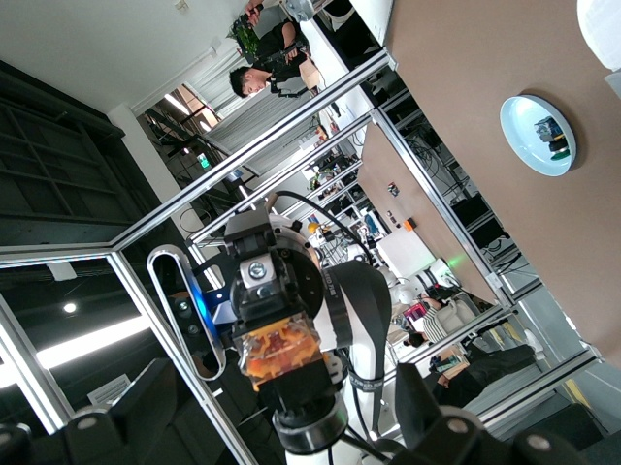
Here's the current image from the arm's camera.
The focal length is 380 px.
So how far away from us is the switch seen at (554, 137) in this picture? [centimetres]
67.6 centimetres
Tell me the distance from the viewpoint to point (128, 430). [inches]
4.4 inches
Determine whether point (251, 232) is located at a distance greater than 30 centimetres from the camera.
No
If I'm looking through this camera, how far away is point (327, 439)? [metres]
0.166 metres
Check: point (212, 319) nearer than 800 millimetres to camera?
Yes
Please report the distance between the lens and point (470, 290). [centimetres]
223.5 centimetres
